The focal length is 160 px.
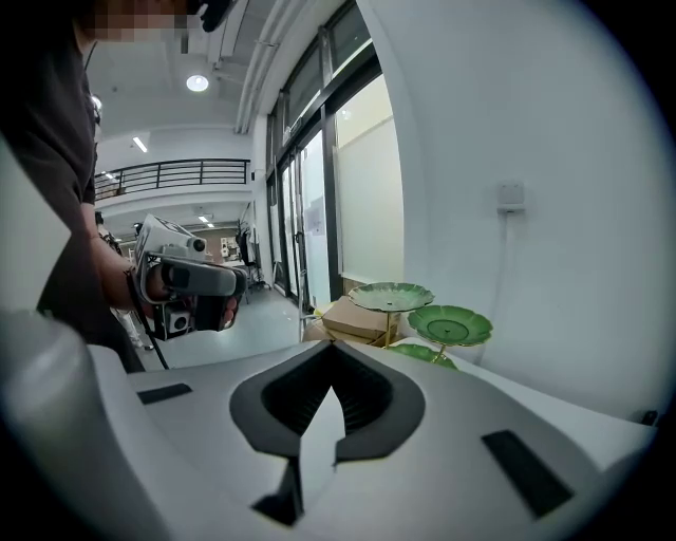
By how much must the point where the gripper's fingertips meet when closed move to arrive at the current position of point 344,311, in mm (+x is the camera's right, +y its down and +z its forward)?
(51, 161, 586)

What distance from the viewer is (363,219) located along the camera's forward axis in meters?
1.253

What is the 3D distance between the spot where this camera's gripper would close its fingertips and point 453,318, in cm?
40.8

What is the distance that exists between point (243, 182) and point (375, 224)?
4849 millimetres

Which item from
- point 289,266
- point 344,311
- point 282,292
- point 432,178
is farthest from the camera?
point 282,292

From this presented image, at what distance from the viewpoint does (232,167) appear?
394.0cm

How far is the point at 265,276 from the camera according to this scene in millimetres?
3727

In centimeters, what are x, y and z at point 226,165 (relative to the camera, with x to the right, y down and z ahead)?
(-324.7, -293.3, 379.7)

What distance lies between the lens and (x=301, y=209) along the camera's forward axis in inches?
83.41

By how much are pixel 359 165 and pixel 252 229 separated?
3.169 meters

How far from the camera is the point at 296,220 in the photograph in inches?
87.02

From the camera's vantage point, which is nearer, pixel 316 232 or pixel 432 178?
pixel 432 178

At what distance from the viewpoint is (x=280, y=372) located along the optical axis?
0.222 feet

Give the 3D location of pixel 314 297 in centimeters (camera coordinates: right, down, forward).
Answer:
(-29.6, 48.8, 223.0)

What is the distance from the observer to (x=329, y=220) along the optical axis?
4.956 ft

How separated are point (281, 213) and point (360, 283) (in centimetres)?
217.6

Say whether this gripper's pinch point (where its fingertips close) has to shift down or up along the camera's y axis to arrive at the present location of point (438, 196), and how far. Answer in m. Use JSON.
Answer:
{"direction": "up", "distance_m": 0.283}

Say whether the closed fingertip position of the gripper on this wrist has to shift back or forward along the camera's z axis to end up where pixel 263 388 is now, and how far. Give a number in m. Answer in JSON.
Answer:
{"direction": "back", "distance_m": 0.052}

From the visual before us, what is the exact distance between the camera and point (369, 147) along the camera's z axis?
1.075 metres

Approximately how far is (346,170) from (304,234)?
1.070 meters

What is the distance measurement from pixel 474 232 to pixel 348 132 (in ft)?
4.759

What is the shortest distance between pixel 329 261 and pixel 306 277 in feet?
2.727

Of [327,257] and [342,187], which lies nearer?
[342,187]

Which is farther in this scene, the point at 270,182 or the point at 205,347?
the point at 270,182

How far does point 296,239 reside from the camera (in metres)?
2.228

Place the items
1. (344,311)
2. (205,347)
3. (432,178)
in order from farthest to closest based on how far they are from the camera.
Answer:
(205,347), (344,311), (432,178)

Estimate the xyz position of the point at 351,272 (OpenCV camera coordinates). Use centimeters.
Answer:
(15.2, 8.4, 149.2)
